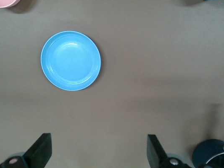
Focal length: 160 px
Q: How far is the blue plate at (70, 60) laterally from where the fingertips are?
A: left 123 mm
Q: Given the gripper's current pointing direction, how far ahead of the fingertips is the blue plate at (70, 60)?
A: about 399 mm
